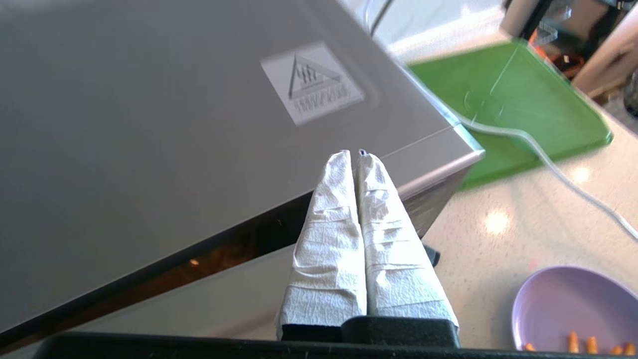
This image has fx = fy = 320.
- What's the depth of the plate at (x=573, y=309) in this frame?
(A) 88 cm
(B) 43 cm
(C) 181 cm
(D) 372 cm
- (B) 43 cm
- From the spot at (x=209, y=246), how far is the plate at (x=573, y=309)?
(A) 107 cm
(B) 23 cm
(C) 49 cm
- (C) 49 cm
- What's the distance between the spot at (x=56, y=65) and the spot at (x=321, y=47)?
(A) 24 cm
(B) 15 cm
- (A) 24 cm
